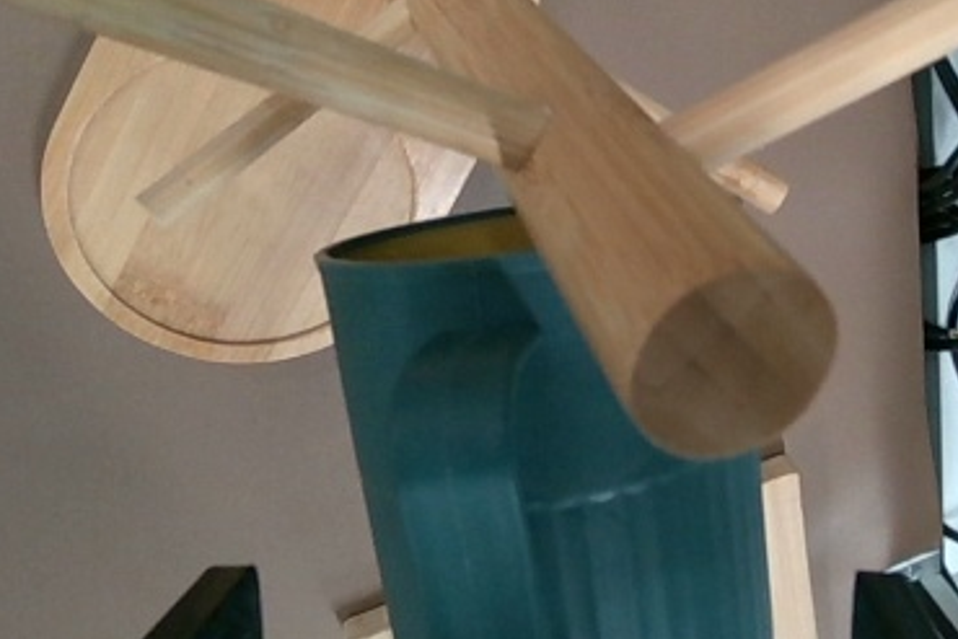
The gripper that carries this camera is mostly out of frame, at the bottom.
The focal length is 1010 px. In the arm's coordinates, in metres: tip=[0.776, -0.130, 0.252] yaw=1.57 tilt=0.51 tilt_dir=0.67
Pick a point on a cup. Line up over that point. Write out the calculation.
Cup: pixel (563, 578)
Where the gripper would land: (556, 628)
Offset right in the image ≈ 0.001 m
Offset up in the image ≈ 0.014 m
Image right, in the arm's axes = (cos(yaw), sin(yaw)) = (cos(1.57), sin(1.57)) = (0.001, 1.000)
Image up, in the arm's axes = (-sin(yaw), cos(yaw)) = (-1.000, 0.001)
Move = offset right × image right + offset up × image up = 0.001 × (0.001, 1.000) + 0.014 × (-1.000, 0.001) = (-0.014, 0.001) m
New position = tip + move = (0.776, -0.130) + (-0.014, 0.001) = (0.762, -0.129) m
Distance to move = √((-0.014)² + 0.001²) = 0.014 m
Already lined up (within 0.02 m)? 0.014 < 0.02, so yes
